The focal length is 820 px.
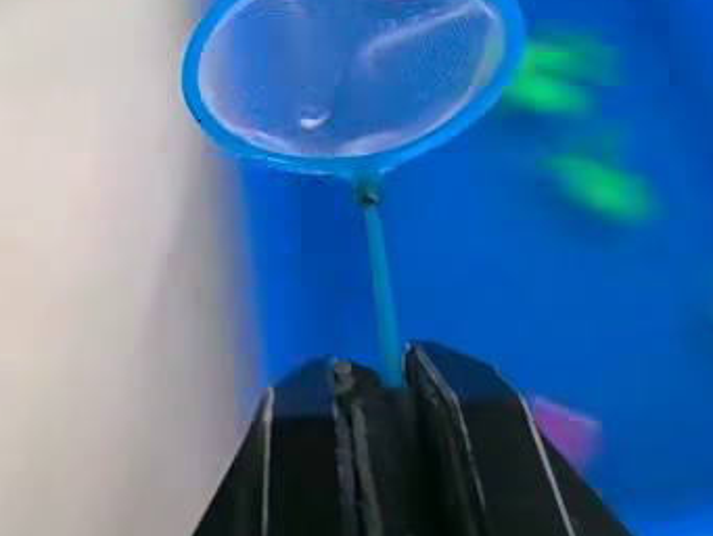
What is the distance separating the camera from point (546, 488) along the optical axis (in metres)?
0.064

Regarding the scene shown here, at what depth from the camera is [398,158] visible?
0.167 meters

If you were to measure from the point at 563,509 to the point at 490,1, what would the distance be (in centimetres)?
14.1

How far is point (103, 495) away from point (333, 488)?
0.208 meters

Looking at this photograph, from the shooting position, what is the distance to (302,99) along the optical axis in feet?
0.598

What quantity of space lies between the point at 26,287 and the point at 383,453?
246 mm

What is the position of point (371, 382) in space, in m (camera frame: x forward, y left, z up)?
(0.080, -0.001, -0.011)

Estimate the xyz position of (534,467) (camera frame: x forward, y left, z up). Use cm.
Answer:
(6.6, -1.4, -1.6)

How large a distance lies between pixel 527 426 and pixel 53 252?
0.842ft

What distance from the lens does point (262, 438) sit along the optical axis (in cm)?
6.9

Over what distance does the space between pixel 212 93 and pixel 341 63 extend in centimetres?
3.0

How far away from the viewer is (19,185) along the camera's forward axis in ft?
1.010

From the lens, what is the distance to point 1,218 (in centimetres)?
30.0

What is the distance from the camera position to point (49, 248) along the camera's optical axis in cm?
29.4

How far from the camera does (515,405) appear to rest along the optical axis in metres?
0.072

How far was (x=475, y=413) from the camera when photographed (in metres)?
0.071

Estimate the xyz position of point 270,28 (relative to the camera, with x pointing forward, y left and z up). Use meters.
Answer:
(0.188, 0.020, 0.054)
